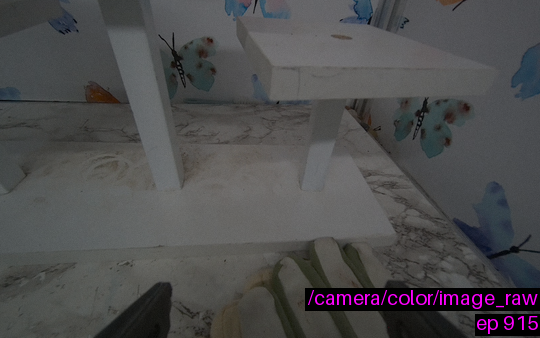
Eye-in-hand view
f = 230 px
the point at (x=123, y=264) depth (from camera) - 20 cm
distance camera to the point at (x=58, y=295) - 18 cm
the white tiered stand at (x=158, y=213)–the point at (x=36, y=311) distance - 10 cm
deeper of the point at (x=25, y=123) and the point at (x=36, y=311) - the point at (x=25, y=123)
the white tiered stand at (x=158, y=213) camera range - 22 cm
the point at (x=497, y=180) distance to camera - 28 cm
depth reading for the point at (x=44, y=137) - 32 cm
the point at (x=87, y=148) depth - 29 cm
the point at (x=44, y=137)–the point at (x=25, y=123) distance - 5 cm
